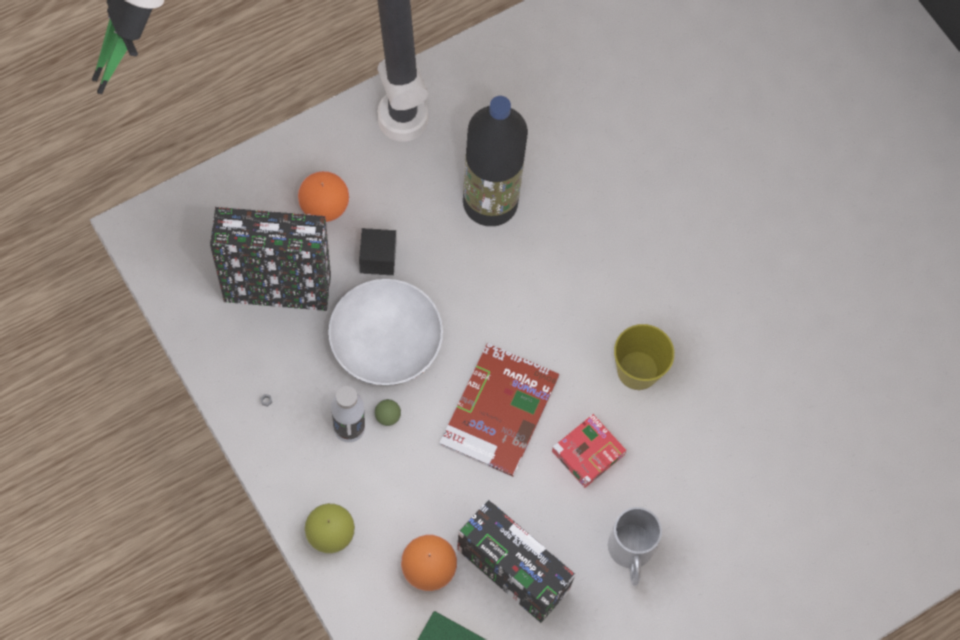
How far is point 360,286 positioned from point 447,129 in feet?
1.08

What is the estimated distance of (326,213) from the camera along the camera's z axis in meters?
2.71

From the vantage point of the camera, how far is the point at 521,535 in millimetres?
2482

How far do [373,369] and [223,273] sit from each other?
0.878 ft

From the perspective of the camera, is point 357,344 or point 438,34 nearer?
point 357,344

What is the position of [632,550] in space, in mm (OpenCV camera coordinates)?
(222, 336, 2582)

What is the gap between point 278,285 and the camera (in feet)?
8.62

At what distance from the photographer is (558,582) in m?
2.46

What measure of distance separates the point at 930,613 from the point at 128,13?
1822mm

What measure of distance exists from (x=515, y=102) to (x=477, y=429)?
563 mm

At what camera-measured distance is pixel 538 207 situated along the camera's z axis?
109.78 inches

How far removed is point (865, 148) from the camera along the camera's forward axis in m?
2.85

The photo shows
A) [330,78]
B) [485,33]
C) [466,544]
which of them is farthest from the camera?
[330,78]

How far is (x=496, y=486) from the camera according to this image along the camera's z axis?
8.576 ft

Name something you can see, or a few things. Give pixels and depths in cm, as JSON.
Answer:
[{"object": "box", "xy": [589, 450], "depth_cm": 261.3}]

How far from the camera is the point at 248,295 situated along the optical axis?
2.67 metres

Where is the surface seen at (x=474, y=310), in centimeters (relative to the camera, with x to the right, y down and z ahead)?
(-0.8, -1.5, 271.8)

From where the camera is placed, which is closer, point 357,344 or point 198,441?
point 357,344
